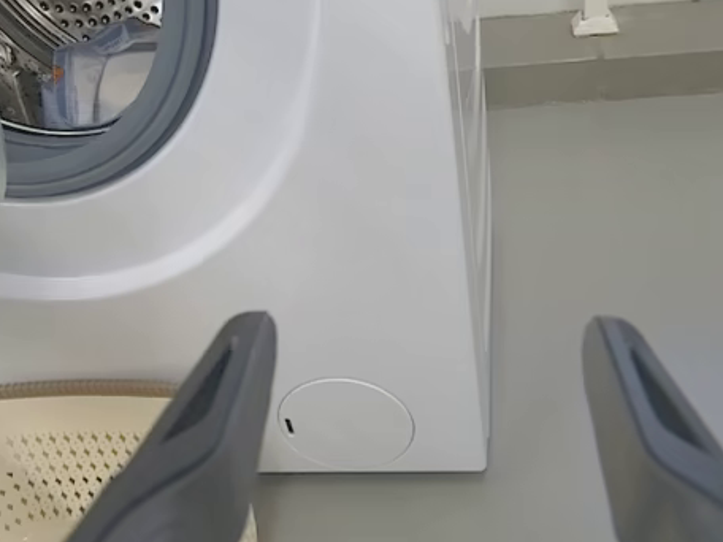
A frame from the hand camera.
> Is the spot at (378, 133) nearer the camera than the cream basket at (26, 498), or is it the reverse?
The spot at (378, 133)
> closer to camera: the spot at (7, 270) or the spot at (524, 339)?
The spot at (7, 270)
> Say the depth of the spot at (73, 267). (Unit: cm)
Approx. 56.2 centimeters
